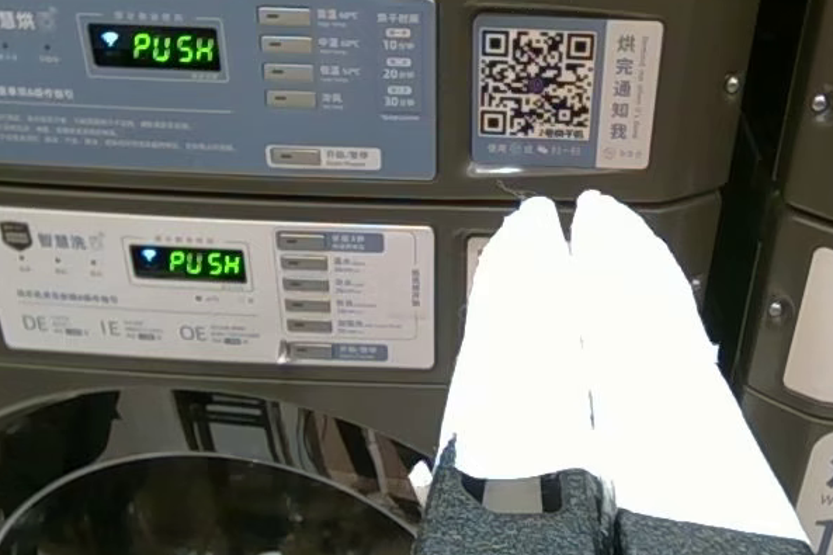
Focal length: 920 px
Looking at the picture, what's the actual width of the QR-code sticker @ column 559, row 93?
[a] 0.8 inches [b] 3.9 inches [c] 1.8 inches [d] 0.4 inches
b

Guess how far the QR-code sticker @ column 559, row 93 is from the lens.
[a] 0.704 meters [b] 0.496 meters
b

